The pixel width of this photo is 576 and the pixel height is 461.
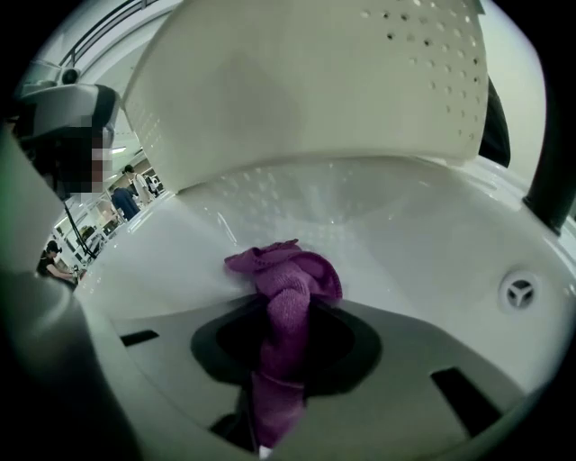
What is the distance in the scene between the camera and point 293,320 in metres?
0.08

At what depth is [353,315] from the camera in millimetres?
65

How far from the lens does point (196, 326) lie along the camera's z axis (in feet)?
0.17

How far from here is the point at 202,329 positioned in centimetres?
5.2

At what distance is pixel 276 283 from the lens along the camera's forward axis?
9.5 cm

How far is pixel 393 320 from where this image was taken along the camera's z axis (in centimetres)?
5.3

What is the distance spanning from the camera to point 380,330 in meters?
0.05

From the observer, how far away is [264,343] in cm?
8.4

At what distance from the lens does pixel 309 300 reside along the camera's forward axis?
9.1cm
